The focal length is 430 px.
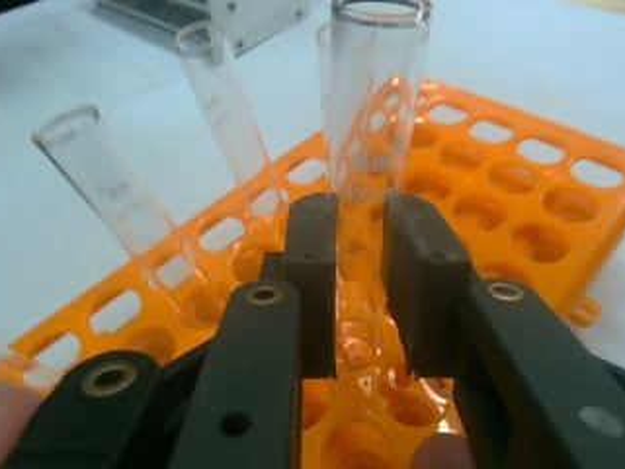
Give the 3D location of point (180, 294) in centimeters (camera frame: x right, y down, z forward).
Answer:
(-4.4, 2.0, 14.5)

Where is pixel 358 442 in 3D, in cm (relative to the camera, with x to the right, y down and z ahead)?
(1.2, 5.4, 10.9)

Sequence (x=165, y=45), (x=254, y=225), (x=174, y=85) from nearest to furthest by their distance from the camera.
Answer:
(x=254, y=225)
(x=174, y=85)
(x=165, y=45)

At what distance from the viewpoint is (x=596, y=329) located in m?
0.17

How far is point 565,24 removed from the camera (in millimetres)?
328

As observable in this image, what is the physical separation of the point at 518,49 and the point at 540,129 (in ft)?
0.58

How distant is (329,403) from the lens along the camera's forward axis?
0.12 metres

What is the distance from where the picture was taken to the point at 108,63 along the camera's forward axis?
1.248 feet

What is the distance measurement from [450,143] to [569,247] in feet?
0.21

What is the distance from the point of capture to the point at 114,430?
2.03 inches

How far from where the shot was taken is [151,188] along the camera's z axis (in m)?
0.26

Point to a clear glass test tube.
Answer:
(374, 100)

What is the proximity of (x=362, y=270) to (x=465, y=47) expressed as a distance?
298 mm

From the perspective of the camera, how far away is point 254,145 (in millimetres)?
147

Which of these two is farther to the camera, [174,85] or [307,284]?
[174,85]

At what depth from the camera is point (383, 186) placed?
0.08 m

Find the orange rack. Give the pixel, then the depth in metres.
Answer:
(541, 186), 0.154 metres

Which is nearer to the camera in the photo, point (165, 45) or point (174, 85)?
point (174, 85)

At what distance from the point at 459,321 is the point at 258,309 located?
0.118ft
